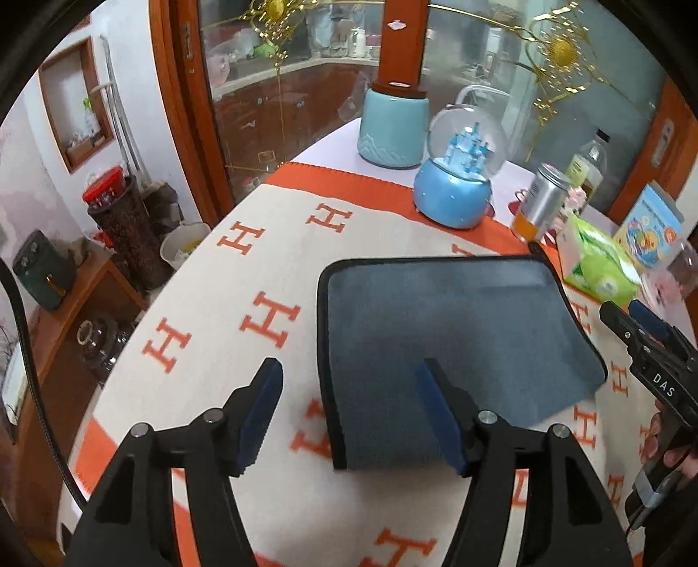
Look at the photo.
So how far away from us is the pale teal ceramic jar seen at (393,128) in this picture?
It's roughly 33.9cm from the lens.
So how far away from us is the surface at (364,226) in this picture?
It's roughly 30.9cm from the lens.
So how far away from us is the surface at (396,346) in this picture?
It's roughly 21.3cm from the lens.
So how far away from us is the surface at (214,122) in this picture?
It's roughly 74.3cm from the lens.
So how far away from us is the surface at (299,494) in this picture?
It's roughly 15.4cm from the lens.
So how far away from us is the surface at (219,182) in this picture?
It's roughly 96.8cm from the lens.
